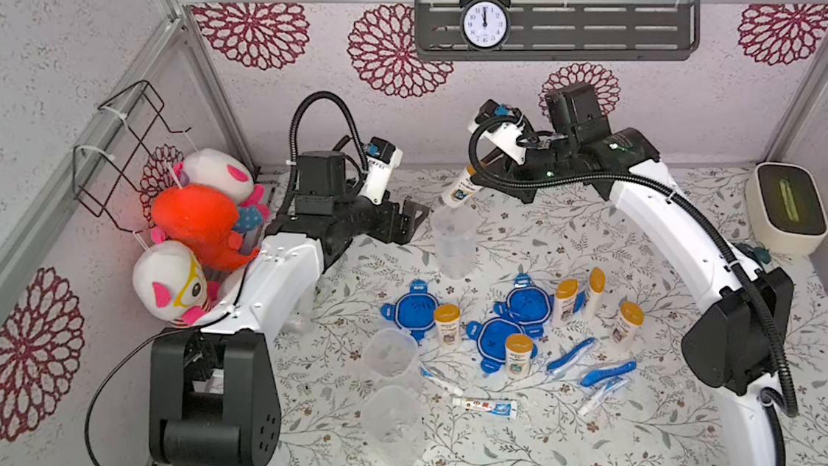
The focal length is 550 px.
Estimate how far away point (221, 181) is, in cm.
96.8
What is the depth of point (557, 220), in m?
1.153
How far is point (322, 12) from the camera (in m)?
0.996
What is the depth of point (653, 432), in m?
0.871
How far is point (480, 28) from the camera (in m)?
0.919
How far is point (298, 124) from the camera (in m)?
0.700
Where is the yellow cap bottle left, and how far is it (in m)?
(447, 315), 0.869 m
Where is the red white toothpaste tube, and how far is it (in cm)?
(497, 409), 87.6 cm
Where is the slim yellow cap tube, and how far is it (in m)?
(597, 274), 0.919 m
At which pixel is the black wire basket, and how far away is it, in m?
(104, 177), 0.769 m
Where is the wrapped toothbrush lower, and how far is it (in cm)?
(598, 397), 89.0 cm
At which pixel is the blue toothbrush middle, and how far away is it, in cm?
(592, 376), 91.6 cm
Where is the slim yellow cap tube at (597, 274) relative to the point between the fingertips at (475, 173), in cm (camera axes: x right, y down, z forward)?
20.4, 16.4, 7.2
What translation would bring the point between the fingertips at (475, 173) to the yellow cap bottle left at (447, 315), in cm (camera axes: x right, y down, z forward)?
-4.4, 22.4, 2.2
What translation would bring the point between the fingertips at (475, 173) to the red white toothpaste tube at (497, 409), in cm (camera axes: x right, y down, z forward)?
3.6, 37.6, 2.9
